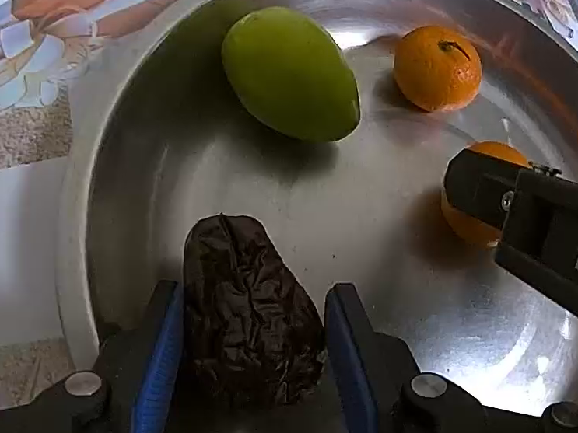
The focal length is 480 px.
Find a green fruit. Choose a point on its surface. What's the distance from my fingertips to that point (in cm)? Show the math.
Where the fingertips would meet: at (248, 292), depth: about 13.1 cm
Green fruit: at (286, 68), depth: about 14.9 cm
Ahead = object depth - fingertip depth = 14.9 - 13.1 = 1.8 cm
Right of the fingertips: about 1.2 cm
Down from the fingertips: about -6.6 cm
Straight-line distance = sqrt(ahead^2 + right^2 + down^2) = sqrt(1.8^2 + 1.2^2 + (-6.6)^2) = 6.9 cm
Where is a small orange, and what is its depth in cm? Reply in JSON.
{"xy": [437, 68], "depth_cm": 16.6}
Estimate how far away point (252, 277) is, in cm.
11.7
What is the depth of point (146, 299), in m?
0.132
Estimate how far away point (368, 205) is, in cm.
16.6
